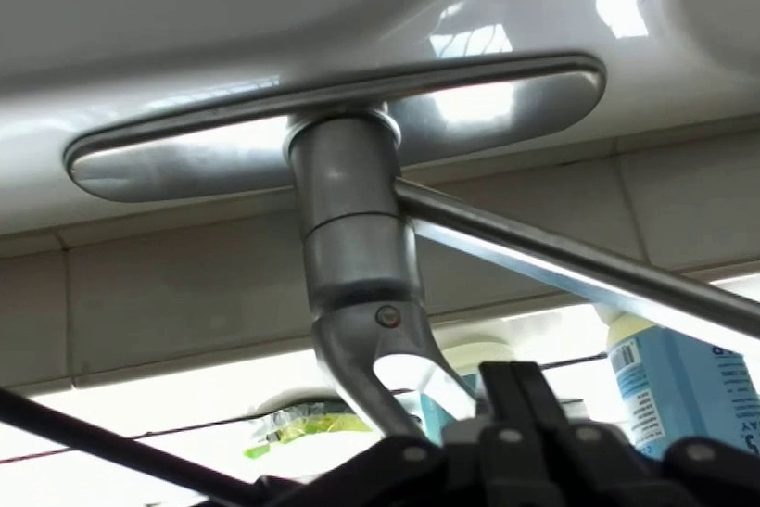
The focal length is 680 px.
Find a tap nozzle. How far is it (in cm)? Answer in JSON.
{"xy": [672, 295], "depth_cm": 25.0}
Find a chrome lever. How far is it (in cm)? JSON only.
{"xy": [347, 341], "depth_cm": 25.8}
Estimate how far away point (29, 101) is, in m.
0.272
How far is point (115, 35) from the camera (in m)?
0.253
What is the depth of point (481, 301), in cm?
35.1
